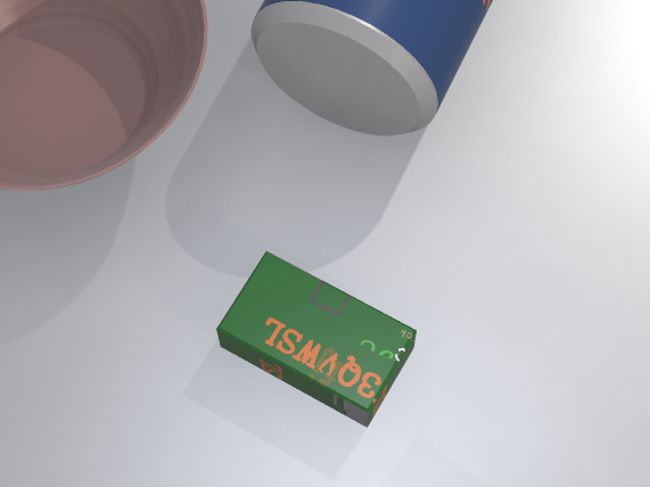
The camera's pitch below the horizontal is 67 deg.
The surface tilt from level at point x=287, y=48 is 90 deg.
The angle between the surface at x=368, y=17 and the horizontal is 11 deg.
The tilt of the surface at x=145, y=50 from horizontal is 55 deg.
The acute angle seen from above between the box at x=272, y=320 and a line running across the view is 30 deg.
